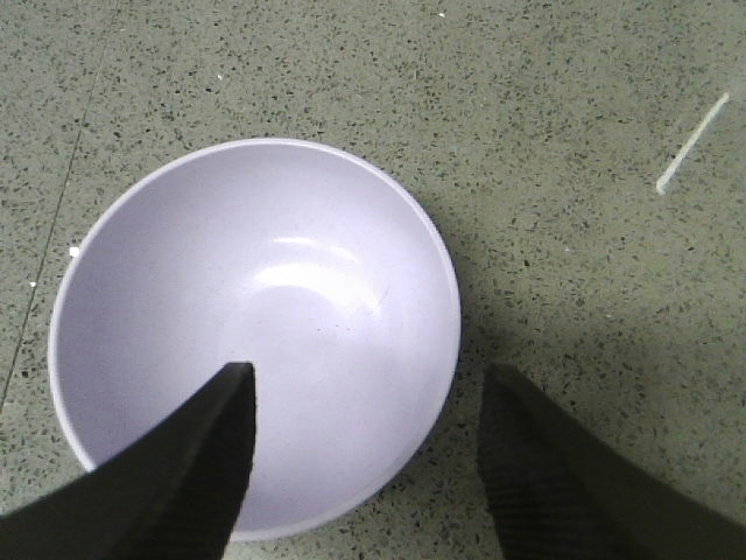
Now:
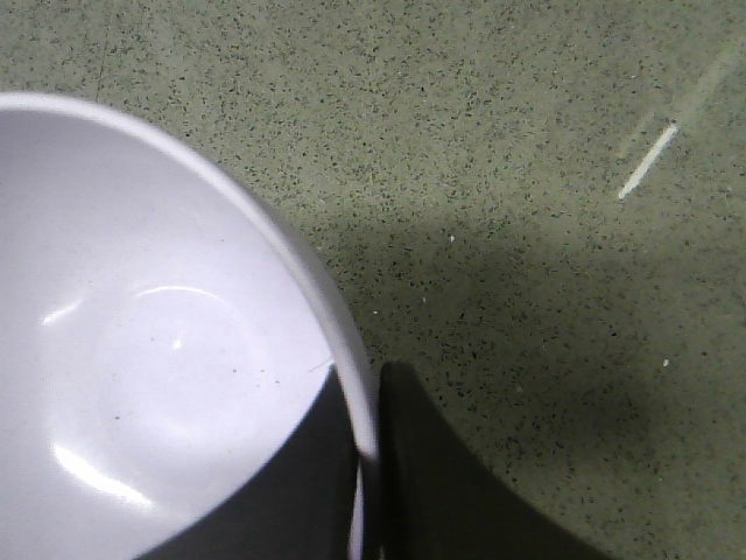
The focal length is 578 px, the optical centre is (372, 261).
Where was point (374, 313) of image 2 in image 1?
hidden
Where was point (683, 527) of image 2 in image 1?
out of view
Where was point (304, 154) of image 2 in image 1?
[343, 48]
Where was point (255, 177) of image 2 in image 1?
[287, 68]
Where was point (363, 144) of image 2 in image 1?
[408, 41]
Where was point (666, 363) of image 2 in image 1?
out of view
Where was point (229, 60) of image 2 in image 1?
out of view
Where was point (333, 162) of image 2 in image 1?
[374, 57]
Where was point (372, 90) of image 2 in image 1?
out of view
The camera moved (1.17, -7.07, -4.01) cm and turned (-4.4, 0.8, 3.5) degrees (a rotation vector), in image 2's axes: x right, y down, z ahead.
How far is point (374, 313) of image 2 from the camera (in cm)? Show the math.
Same point in image 1: hidden, so can't triangulate
Depth by eye ≈ 30.3 cm
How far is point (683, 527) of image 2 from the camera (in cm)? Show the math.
Same point in image 1: out of view, so can't triangulate
Depth by eye ≈ 26.9 cm
